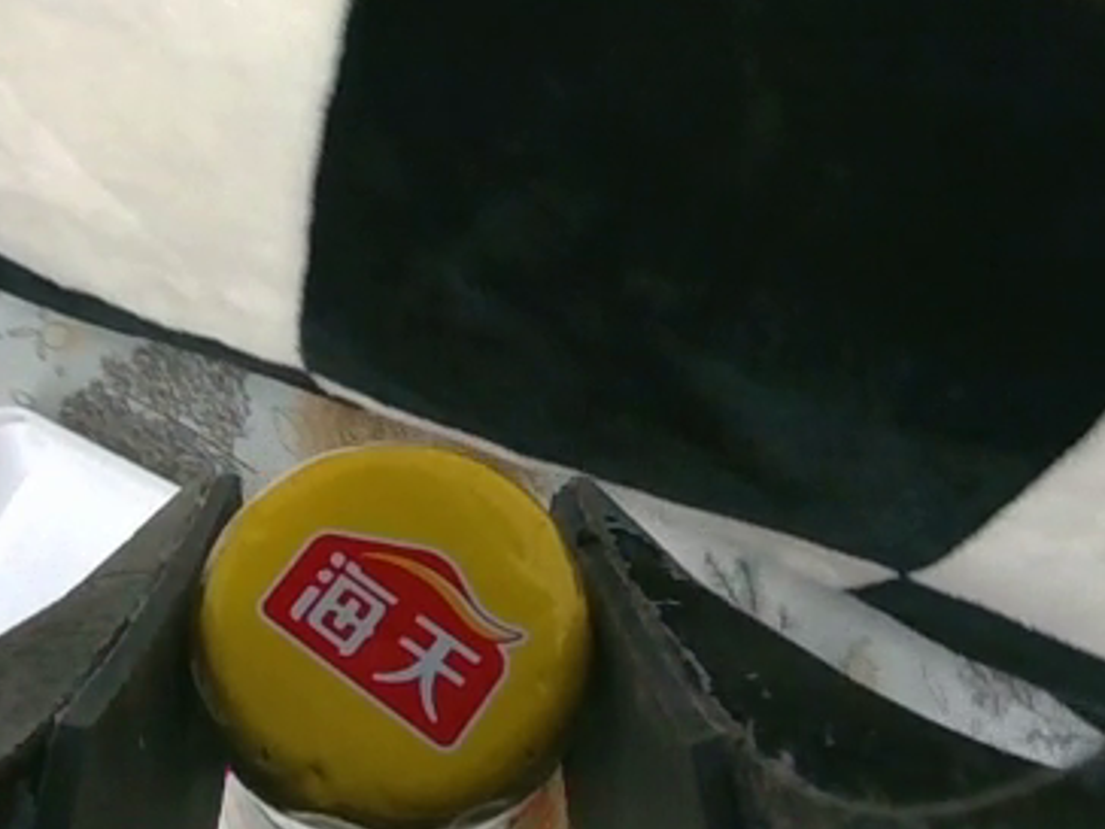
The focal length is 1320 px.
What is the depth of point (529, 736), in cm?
10.3
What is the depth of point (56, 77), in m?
0.265
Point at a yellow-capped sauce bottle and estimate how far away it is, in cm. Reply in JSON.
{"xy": [393, 602], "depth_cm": 10.5}
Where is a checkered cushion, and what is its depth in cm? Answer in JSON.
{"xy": [866, 56], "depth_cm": 21.4}
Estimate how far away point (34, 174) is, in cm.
29.1
